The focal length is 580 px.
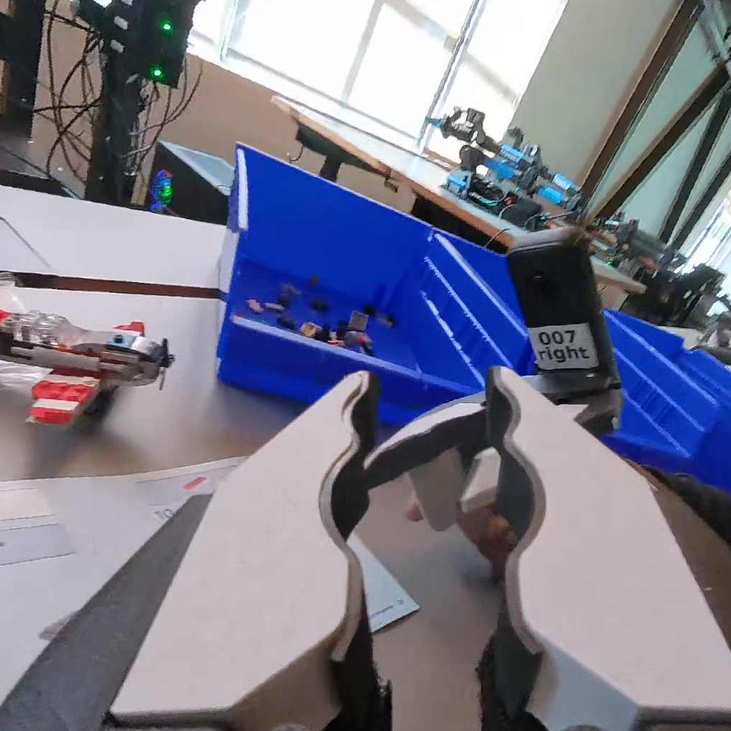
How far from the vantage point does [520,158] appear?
2364 mm

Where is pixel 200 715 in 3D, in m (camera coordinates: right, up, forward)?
(-0.018, -0.039, 0.061)

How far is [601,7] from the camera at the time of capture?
4392mm

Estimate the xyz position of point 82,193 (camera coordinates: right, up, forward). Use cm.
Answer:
(-74.4, 44.5, 175.7)

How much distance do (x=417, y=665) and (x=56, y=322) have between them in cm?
24.6

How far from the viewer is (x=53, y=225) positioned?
51.8 cm

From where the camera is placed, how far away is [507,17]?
155.22 inches

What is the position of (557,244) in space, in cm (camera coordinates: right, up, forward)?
(10.4, 6.2, 30.3)

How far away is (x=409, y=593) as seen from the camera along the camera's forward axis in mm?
285

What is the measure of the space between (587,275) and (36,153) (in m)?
2.044

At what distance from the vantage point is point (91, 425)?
31.4 centimetres

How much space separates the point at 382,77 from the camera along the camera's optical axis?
3560 mm

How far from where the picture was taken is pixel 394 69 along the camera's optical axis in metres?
3.588

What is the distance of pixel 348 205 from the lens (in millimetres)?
626
